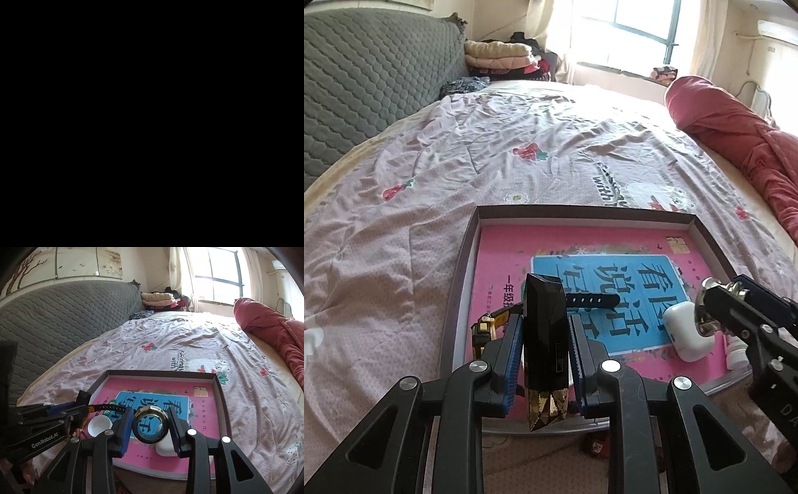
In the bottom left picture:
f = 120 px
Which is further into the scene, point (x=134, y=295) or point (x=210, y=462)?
Point (x=134, y=295)
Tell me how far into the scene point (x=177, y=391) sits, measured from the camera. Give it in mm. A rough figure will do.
261 millimeters
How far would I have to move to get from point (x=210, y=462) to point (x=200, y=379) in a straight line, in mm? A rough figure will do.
194 millimeters
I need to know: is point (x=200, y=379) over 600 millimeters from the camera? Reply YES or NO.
NO
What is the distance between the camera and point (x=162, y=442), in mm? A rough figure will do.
152 millimeters
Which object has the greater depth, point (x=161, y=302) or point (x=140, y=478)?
Point (x=161, y=302)
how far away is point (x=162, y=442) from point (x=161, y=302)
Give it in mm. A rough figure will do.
1859 millimeters
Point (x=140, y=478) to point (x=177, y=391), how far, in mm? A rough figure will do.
196 millimeters
